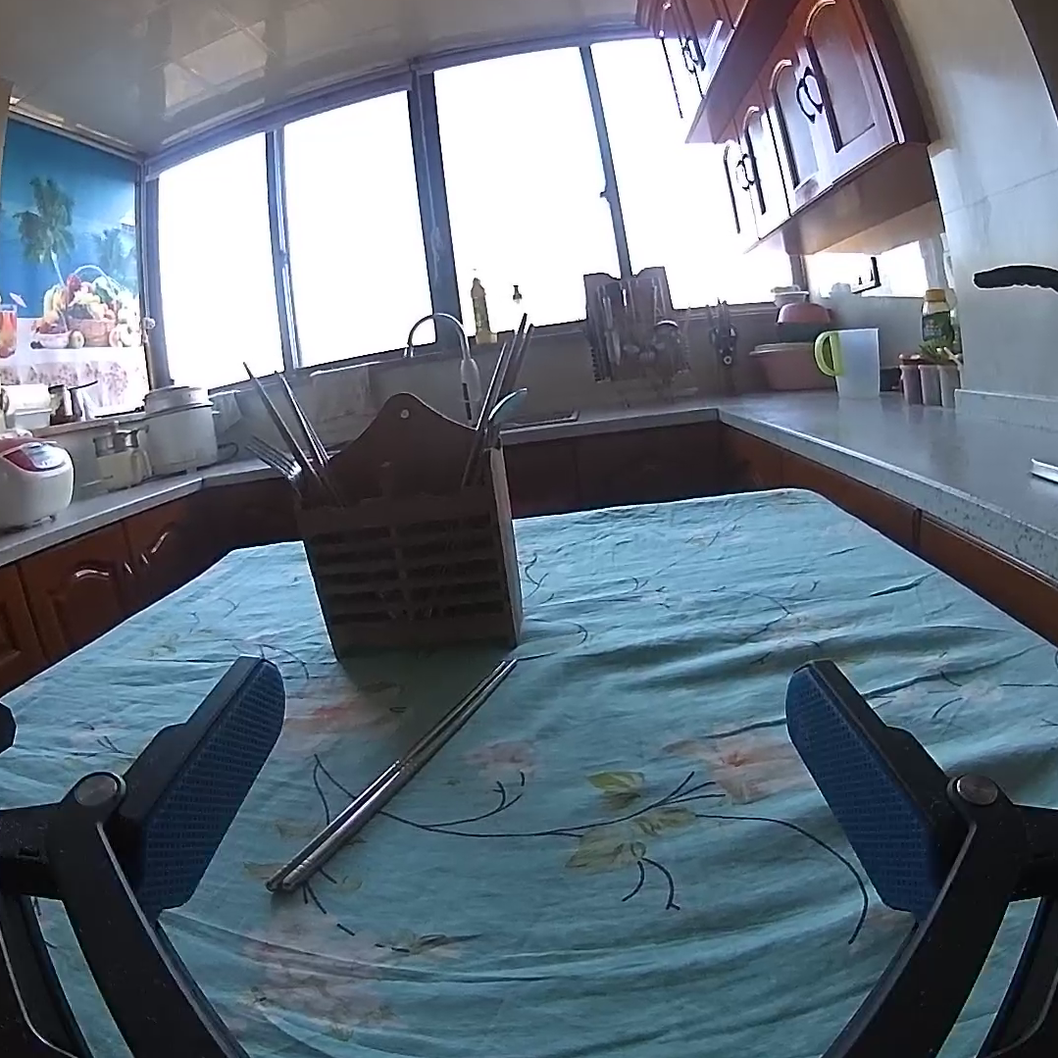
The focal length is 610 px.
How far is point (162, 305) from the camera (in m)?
2.20
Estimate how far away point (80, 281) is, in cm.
174.4
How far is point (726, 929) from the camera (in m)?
0.15
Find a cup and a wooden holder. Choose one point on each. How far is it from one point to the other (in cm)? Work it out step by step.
Cup: at (848, 354), depth ~ 120.6 cm
Wooden holder: at (418, 563), depth ~ 40.7 cm
Difference across the image ~ 86.3 cm
Depth difference = 120.6 - 40.7 = 79.9 cm
Straight-line distance = sqrt(difference across the image**2 + depth difference**2) = sqrt(86.3**2 + 79.9**2) = 117.6 cm
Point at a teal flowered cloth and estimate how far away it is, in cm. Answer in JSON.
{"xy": [614, 885], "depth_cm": 18.5}
